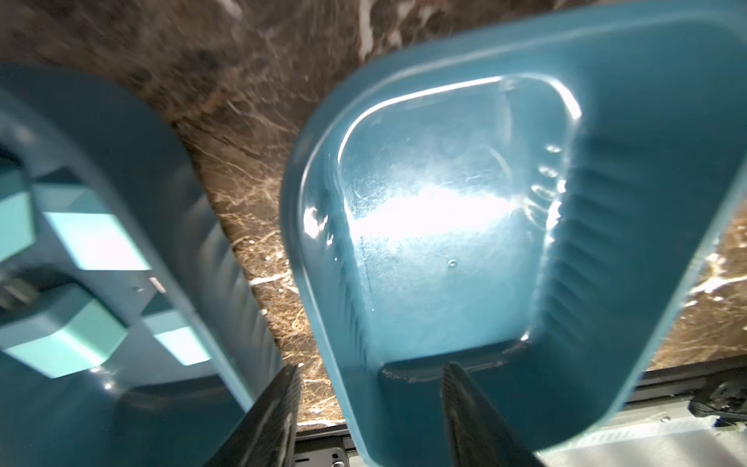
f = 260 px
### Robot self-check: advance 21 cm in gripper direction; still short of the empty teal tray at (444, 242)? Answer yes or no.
no

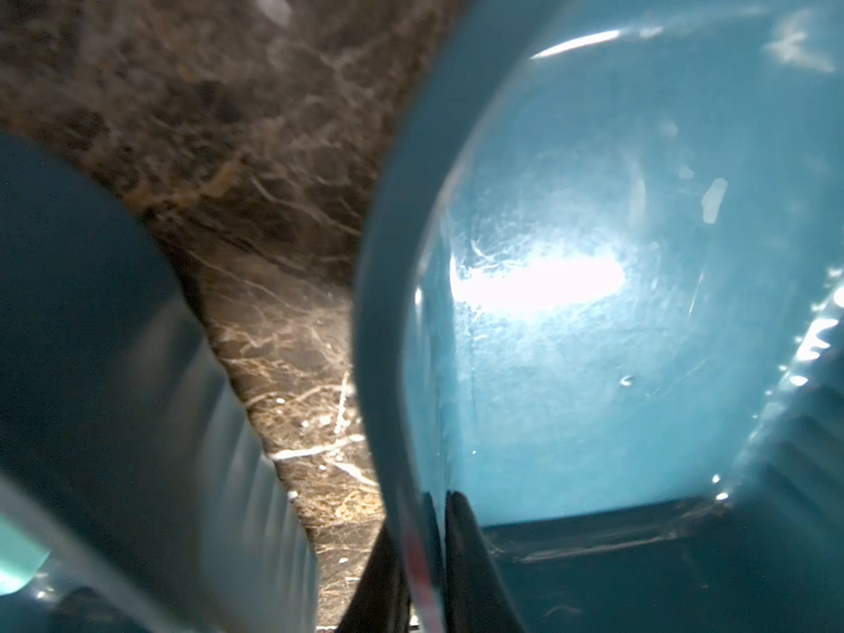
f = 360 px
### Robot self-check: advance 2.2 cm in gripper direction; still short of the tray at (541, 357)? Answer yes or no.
yes

